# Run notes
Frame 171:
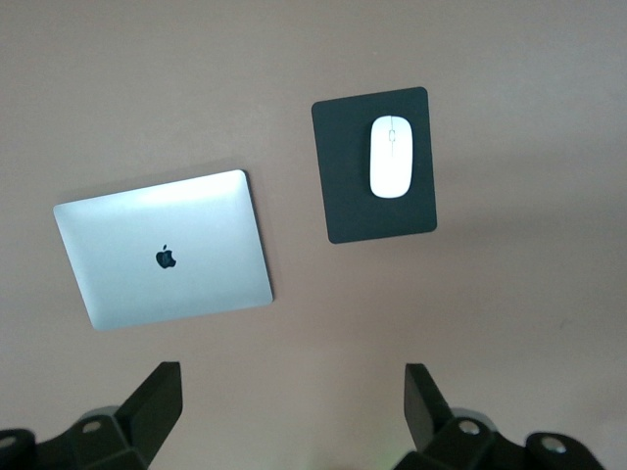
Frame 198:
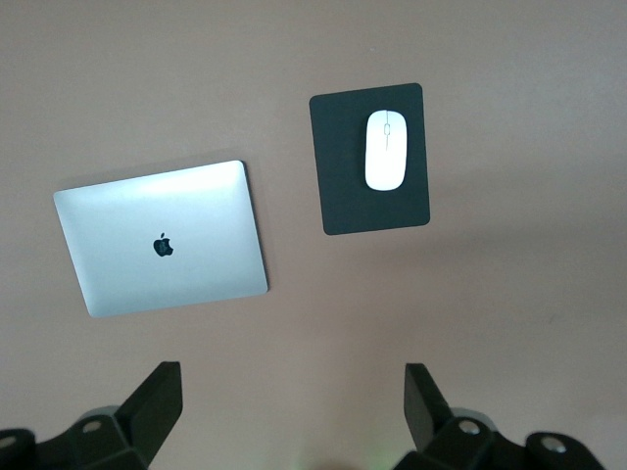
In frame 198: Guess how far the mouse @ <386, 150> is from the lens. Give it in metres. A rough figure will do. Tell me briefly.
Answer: Roughly 0.54 metres.
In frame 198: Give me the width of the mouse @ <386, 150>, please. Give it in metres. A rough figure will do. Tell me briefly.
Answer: About 0.06 metres.
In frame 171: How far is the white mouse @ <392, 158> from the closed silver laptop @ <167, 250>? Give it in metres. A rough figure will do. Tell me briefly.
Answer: Close to 0.36 metres.
